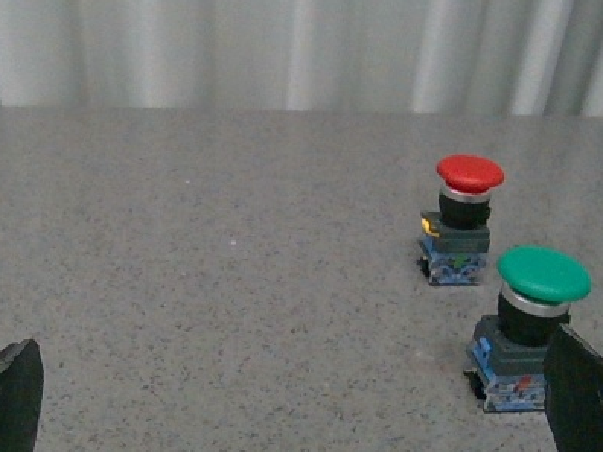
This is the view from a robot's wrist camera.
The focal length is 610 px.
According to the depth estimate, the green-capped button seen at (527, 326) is 0.291 meters from the camera.
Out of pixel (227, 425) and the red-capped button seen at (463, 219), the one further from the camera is the red-capped button seen at (463, 219).
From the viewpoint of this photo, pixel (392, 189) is 0.531 meters away.
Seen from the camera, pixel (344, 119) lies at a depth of 0.685 meters.
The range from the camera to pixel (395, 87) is 0.705 meters.
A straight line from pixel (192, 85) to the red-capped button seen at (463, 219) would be 0.402 meters long.
